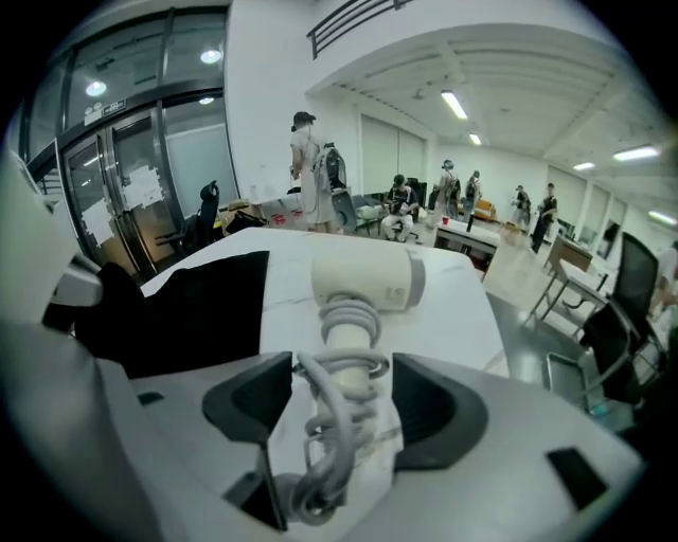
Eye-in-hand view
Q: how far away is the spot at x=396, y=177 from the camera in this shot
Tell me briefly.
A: 237.5 centimeters.
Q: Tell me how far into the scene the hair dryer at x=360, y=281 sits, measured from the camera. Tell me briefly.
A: About 14.9 centimeters from the camera.
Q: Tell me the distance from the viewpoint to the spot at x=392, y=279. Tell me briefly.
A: 15.1 centimeters or so.
